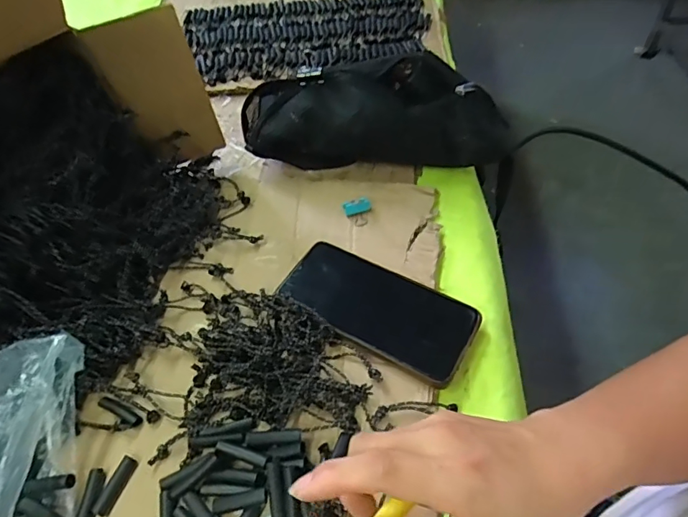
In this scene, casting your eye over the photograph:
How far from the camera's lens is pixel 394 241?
45.8cm

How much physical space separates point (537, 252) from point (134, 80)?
1.23 metres

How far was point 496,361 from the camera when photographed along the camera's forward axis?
389 mm

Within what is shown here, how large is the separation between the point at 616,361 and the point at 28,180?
1267 millimetres

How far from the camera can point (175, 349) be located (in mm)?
396

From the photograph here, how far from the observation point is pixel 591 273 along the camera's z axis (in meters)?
1.36

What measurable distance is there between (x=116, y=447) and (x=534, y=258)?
1267mm

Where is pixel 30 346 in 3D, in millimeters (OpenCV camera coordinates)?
(-212, 59, 327)

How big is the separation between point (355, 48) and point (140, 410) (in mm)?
544

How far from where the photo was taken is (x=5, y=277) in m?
0.38

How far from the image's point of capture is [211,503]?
0.32m

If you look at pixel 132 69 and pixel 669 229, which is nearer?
pixel 132 69

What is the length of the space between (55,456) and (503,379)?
32.8 cm

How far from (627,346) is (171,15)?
1251mm

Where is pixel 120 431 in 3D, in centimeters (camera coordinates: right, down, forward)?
(-16.3, 12.5, 35.6)

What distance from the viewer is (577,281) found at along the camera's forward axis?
1.35m

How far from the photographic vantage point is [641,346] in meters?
1.21

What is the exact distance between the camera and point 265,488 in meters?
0.32

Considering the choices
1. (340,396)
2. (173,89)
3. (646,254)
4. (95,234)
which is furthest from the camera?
(646,254)

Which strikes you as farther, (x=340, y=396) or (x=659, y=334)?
(x=659, y=334)

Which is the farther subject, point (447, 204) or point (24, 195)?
point (447, 204)

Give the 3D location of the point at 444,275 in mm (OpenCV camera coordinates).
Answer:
(92, 15, 441)

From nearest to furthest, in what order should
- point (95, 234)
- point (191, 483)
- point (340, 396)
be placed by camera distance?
point (191, 483) → point (340, 396) → point (95, 234)
